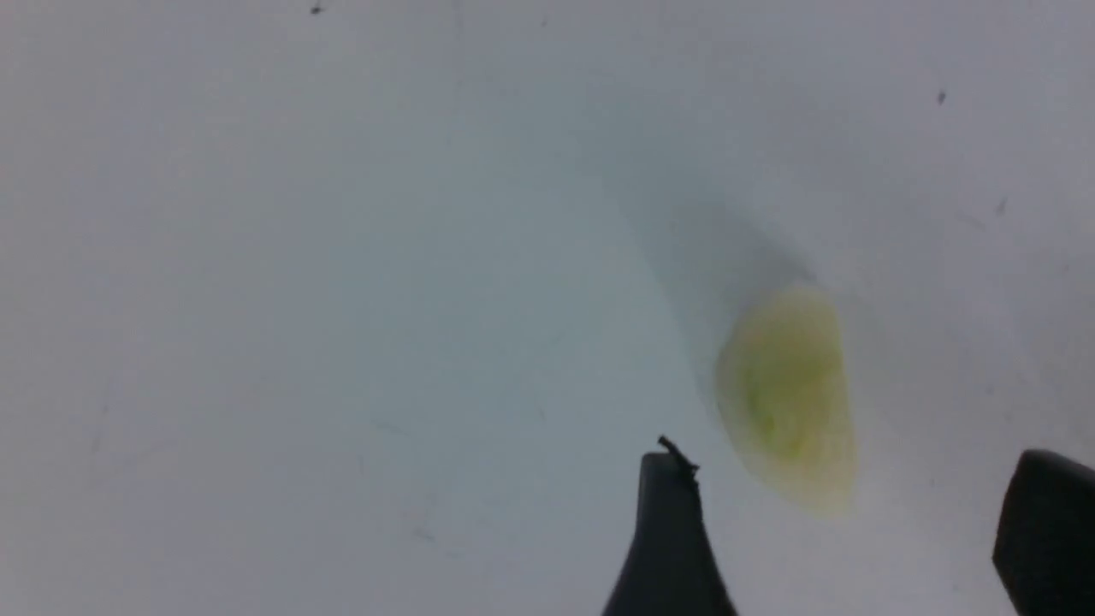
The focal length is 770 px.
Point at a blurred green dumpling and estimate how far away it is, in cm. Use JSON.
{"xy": [787, 397], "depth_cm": 21.5}
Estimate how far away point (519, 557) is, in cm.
19.7
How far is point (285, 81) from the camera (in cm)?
21.0
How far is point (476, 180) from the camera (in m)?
0.213
